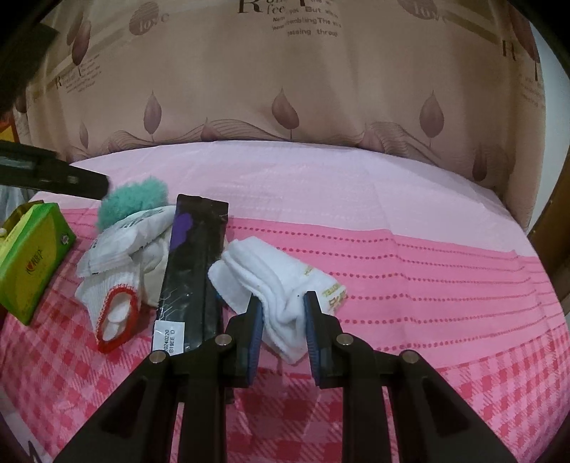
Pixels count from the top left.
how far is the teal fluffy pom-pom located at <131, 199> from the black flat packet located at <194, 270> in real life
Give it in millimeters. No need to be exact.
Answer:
102 millimeters
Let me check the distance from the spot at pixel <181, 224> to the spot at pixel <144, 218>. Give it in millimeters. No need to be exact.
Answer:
32 millimeters
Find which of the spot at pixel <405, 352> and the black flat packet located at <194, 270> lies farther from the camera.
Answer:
the black flat packet located at <194, 270>
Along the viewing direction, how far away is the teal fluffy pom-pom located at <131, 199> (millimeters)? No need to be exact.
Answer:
165 millimeters
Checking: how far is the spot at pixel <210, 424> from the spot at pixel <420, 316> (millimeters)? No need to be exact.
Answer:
159 millimeters
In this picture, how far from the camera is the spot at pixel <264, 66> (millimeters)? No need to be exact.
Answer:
268 millimeters
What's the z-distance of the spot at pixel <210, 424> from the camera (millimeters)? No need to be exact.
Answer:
40 millimeters
